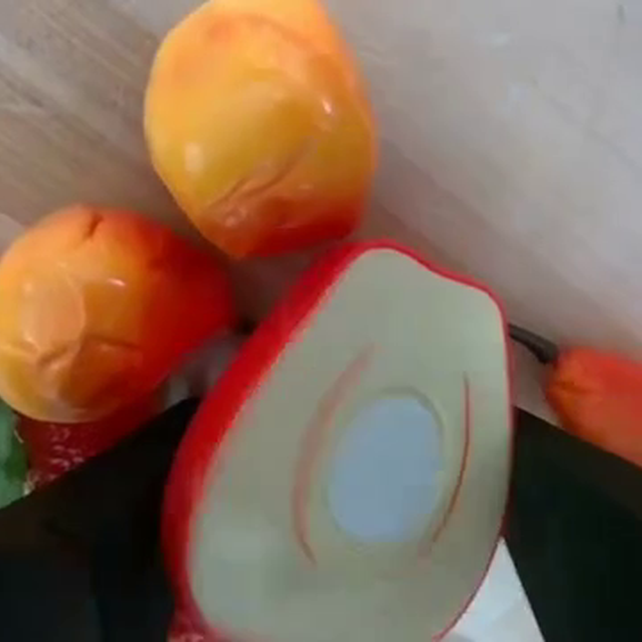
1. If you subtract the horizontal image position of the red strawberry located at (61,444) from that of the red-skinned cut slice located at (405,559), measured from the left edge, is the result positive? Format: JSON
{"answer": "yes"}
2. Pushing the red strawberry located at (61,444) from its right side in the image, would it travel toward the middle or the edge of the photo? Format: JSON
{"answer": "the edge"}
